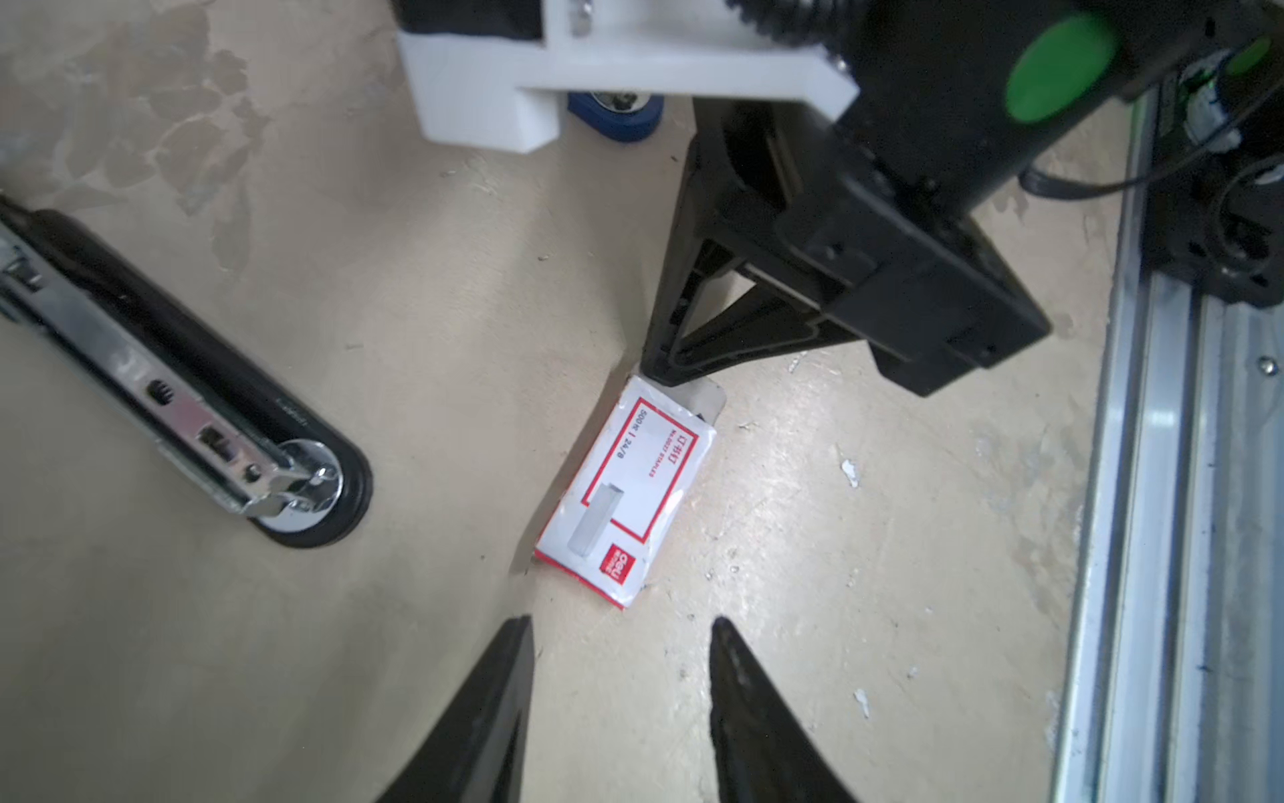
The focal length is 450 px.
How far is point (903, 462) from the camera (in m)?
0.192
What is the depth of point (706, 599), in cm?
17.1
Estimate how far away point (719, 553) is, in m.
0.175
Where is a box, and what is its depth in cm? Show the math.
Pixel: (612, 516)
Edge pixels: (582, 464), (673, 516)
Apparent size = √((673 − 582)² + (516 − 464)²) = 105 px
Real size ≈ 3.8 cm
Distance from the camera = focal length × real size / apparent size = 450 × 3.8 / 105 = 16.3 cm
